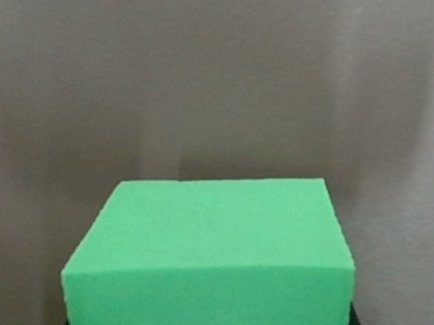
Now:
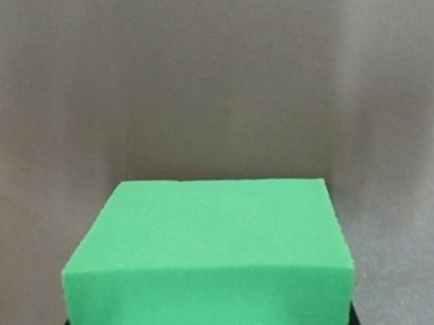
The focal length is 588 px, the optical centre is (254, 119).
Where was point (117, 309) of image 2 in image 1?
moved
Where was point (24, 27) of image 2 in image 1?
out of view
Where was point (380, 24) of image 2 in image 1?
[291, 38]
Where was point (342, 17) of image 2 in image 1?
[255, 30]
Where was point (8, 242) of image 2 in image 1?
out of view
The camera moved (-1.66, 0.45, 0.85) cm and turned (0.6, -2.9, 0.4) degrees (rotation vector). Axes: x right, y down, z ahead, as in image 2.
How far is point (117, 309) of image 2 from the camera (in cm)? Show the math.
Match in image 1: it moved, so can't triangulate
Estimated depth ~ 12.2 cm
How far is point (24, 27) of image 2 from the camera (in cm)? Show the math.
Match in image 1: out of view, so can't triangulate
Estimated depth ~ 18.0 cm
